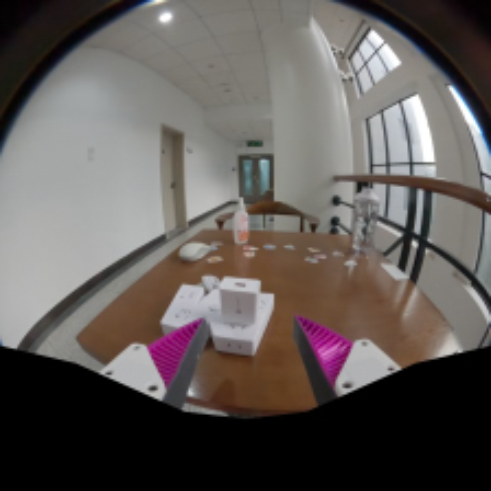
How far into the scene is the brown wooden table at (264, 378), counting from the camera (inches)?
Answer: 6.9 in.
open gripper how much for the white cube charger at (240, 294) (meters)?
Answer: 0.040 m.
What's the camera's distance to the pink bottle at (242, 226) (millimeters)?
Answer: 594 mm.
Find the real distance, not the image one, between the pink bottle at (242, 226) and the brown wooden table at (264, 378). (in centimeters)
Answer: 46.8 cm.
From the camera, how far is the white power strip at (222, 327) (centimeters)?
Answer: 22.0 cm.
